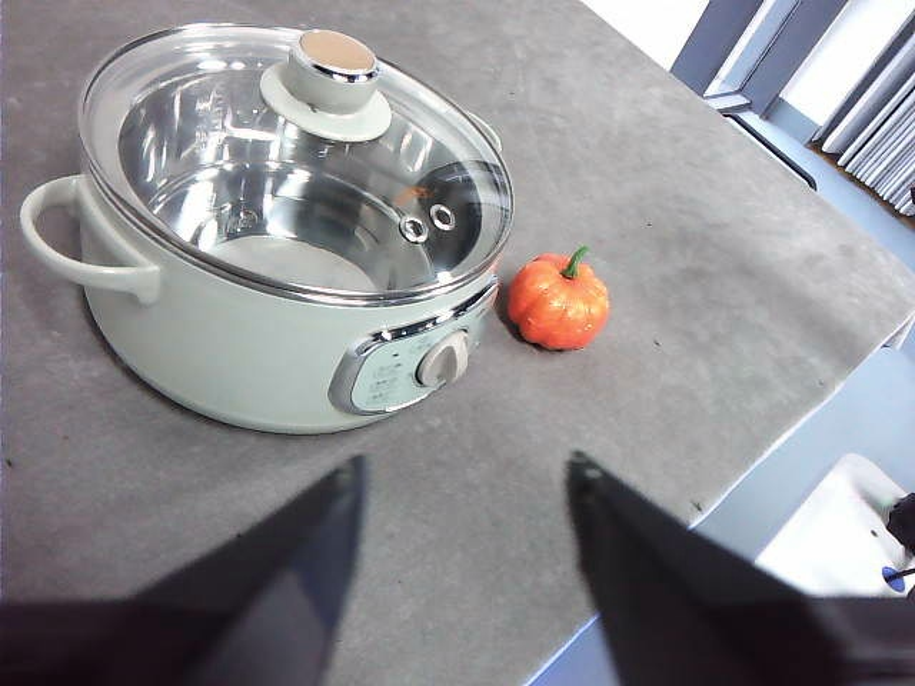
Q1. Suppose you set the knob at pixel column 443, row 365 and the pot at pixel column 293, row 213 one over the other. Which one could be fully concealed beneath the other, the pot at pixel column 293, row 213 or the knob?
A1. The knob

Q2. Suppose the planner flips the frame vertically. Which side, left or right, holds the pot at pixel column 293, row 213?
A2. Left

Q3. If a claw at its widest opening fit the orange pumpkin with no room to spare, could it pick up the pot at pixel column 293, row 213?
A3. No

